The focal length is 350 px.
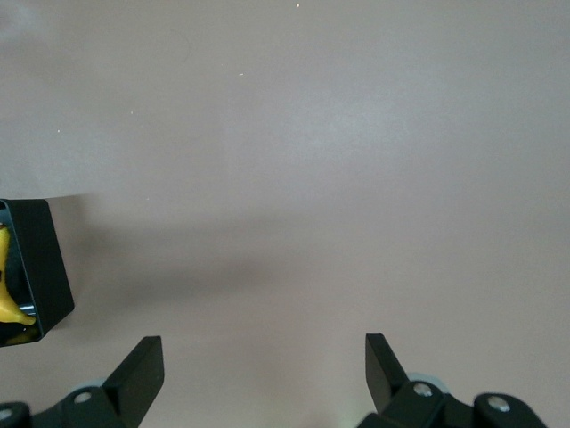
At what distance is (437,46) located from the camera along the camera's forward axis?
1.893 ft

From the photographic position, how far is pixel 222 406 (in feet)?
2.260

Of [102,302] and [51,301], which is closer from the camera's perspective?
[51,301]

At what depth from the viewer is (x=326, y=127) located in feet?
1.975

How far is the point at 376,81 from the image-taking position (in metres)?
0.588

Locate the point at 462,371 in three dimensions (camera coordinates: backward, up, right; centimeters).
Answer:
(-66.5, -30.3, 34.1)

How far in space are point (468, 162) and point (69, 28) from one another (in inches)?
28.73

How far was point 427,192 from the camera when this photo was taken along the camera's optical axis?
61.5 centimetres

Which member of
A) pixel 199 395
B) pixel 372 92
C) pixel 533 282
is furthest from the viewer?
pixel 199 395

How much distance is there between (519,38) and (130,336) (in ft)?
2.894

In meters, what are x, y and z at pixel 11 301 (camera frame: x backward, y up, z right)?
(-0.571, -0.145, -0.462)

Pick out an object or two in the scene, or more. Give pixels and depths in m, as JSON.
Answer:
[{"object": "box", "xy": [41, 259], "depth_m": 0.584}]

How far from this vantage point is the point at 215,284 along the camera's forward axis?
651 mm

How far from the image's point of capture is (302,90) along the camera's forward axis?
1.947ft

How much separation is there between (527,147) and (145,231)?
2.300 feet

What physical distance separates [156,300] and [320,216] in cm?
35.1

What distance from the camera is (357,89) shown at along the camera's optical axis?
1.939ft
